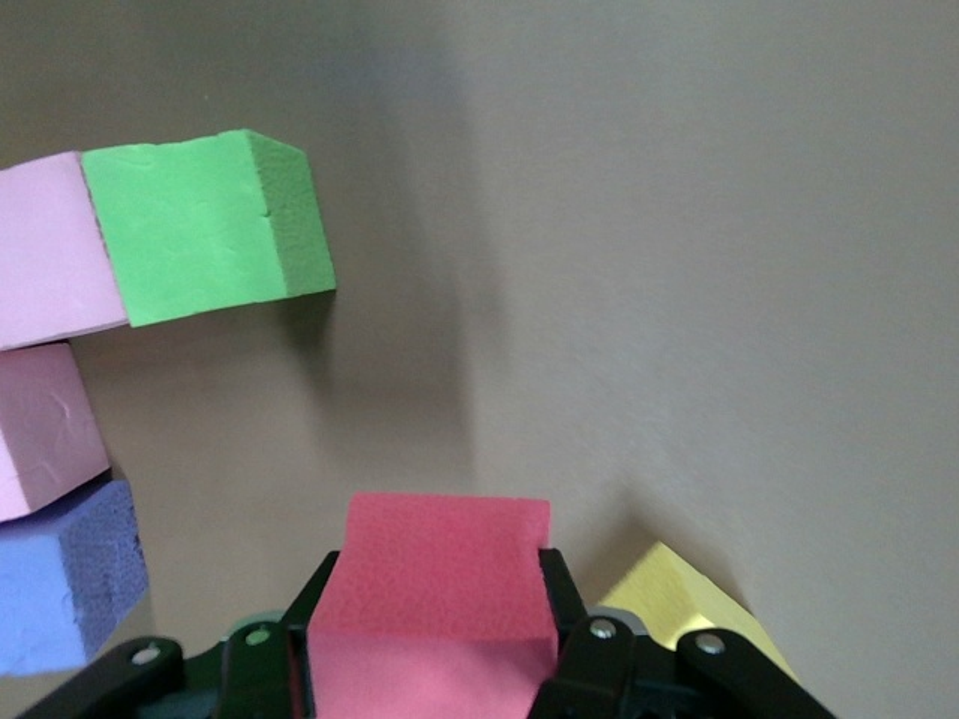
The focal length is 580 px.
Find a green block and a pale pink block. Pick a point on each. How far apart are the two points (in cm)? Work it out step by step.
Green block: at (212, 225), depth: about 19.9 cm
Pale pink block: at (57, 285), depth: about 20.4 cm
Difference in the image plane: about 6.1 cm
Depth difference = 20.4 - 19.9 = 0.5 cm
Total distance = sqrt(difference in the image plane^2 + depth difference^2) = sqrt(6.1^2 + 0.5^2) = 6.1 cm
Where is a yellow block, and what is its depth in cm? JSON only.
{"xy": [675, 599], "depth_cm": 23.6}
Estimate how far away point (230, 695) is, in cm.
8.9
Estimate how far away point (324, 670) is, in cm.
11.9
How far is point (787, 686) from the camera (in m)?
0.10
